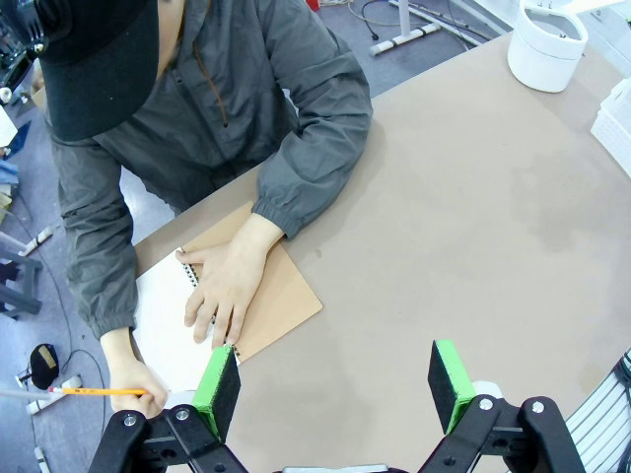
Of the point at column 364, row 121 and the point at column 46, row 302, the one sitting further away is the point at column 46, row 302.
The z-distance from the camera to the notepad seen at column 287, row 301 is 0.487 m.
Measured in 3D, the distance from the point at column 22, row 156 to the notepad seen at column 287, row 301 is 2.902 m.
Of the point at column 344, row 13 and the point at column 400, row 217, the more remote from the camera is the point at column 344, row 13.
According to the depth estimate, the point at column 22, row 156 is 2.106 m from the camera.
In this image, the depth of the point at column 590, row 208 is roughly 0.453 m.
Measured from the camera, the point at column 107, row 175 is 0.491 m away.
